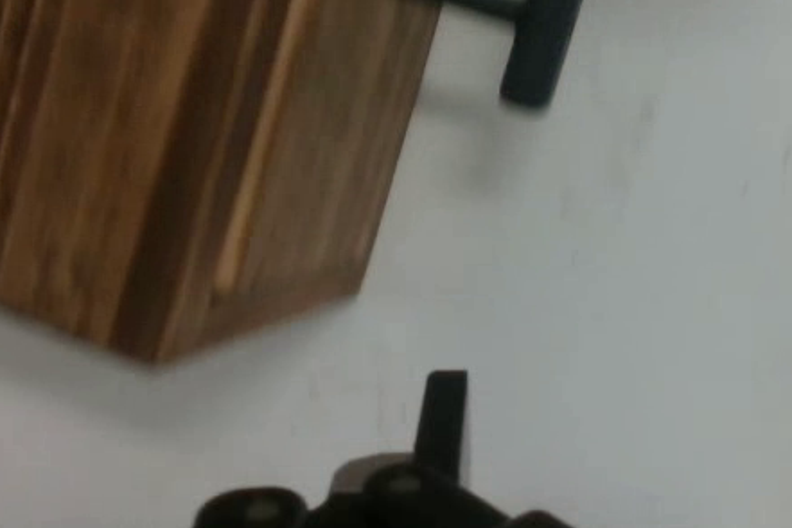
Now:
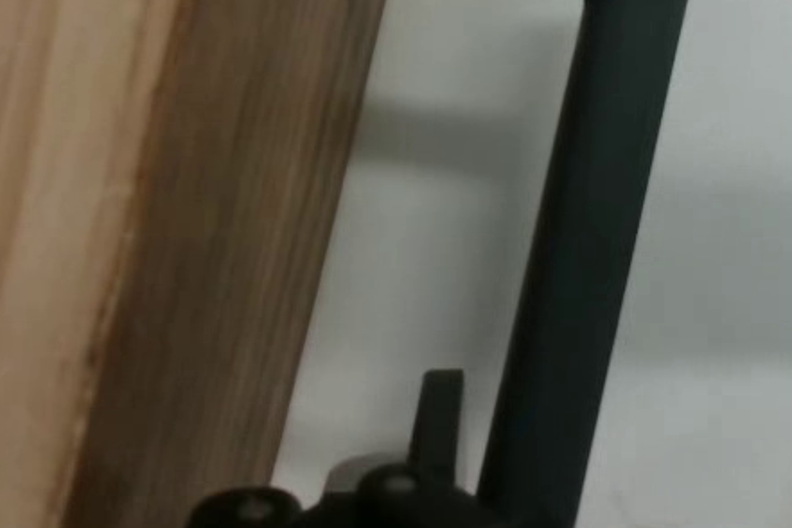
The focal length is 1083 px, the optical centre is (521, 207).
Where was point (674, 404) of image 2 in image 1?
out of view
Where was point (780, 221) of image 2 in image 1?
out of view
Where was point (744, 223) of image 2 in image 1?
out of view
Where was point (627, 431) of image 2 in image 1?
out of view
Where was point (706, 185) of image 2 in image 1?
out of view
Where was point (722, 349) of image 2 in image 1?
out of view
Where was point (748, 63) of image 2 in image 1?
out of view
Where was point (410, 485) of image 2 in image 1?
on the gripper
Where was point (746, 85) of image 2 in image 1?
out of view
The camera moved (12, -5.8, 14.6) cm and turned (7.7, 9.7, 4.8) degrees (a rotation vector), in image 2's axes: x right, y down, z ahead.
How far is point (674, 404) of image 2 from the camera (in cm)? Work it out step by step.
Same point in image 1: out of view, so can't triangulate
Estimated depth ≈ 23.9 cm
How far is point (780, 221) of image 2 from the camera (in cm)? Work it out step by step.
Same point in image 1: out of view, so can't triangulate
Estimated depth ≈ 24.2 cm
